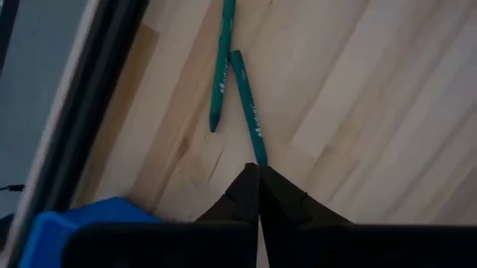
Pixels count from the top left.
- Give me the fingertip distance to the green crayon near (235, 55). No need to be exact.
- roughly 4 in
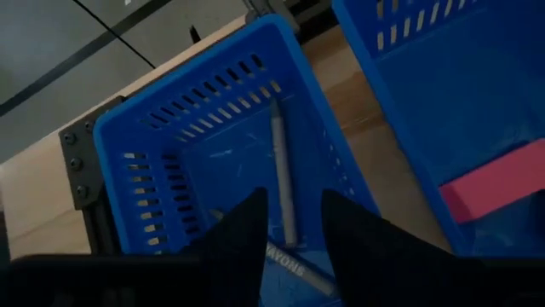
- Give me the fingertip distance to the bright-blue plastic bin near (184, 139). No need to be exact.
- roughly 4 in
